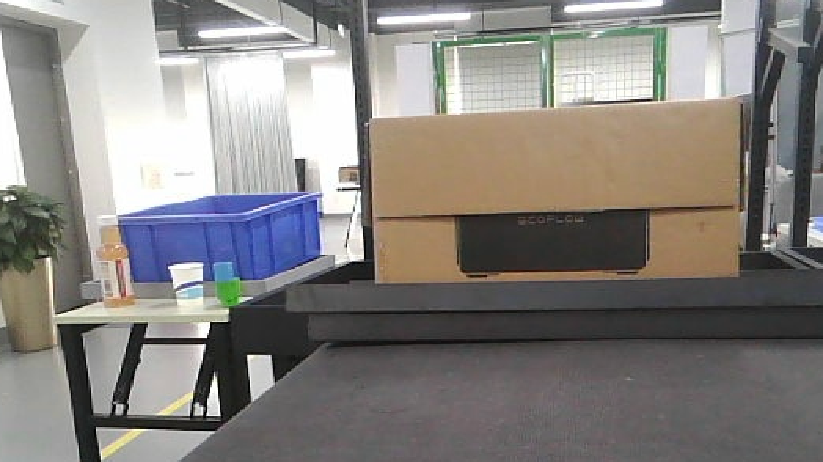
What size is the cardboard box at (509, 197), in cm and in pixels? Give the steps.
Actual size ≈ 48.3 cm
Endpoints: (374, 204), (739, 186)
Size in the image = sqrt((739 - 374)^2 + (204 - 186)^2) = 365 px
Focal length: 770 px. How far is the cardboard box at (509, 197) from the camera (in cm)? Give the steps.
Distance from the camera = focal length * actual size / size in the image = 770 * 48.3 / 365 = 101.9 cm
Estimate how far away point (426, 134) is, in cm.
103.1
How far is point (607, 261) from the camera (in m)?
1.057
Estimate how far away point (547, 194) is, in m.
1.032
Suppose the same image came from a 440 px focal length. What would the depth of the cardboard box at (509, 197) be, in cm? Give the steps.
Distance from the camera = focal length * actual size / size in the image = 440 * 48.3 / 365 = 58.2 cm
